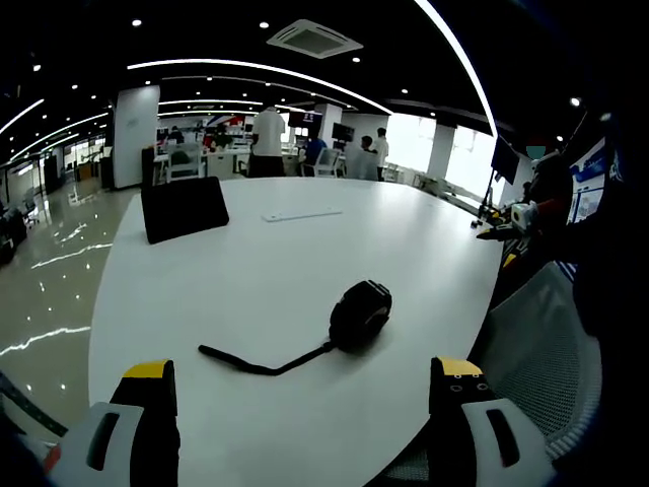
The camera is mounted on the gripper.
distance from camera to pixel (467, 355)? approx. 0.265 metres
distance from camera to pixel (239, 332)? approx. 0.267 metres
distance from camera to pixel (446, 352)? approx. 0.270 metres
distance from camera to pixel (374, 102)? approx. 4.844 metres
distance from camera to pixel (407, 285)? approx. 0.414 metres
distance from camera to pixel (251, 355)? approx. 0.240 metres
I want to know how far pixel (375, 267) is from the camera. approx. 0.458 metres
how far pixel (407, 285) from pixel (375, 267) approx. 0.081 metres
